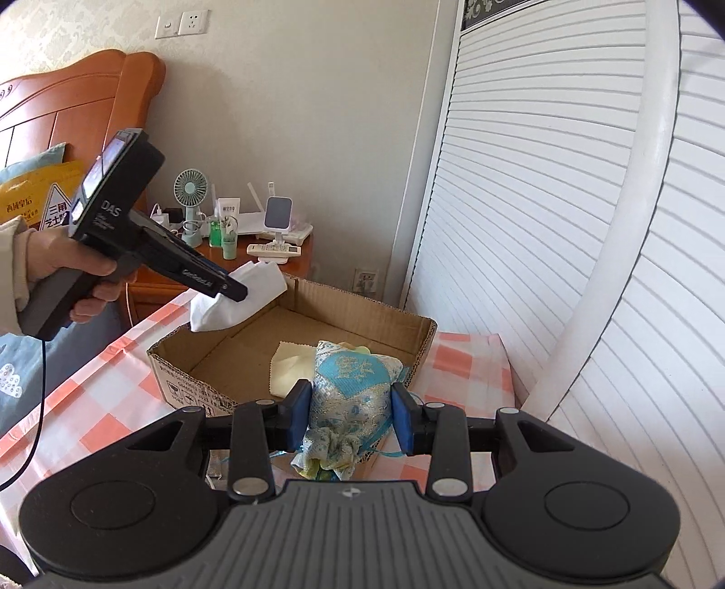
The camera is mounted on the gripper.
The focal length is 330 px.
Query: The point at (413, 34) closer than the point at (548, 202)?
A. No
B. Yes
Result: A
Query: Find the difference in distance from the camera, the point at (360, 146) versus the point at (492, 258).
A. 533 mm
B. 336 mm
Result: B
Query: Work out how far the point at (200, 151) is from the camera's viewpoint.
A. 888 mm
B. 281 mm
C. 500 mm
Result: A
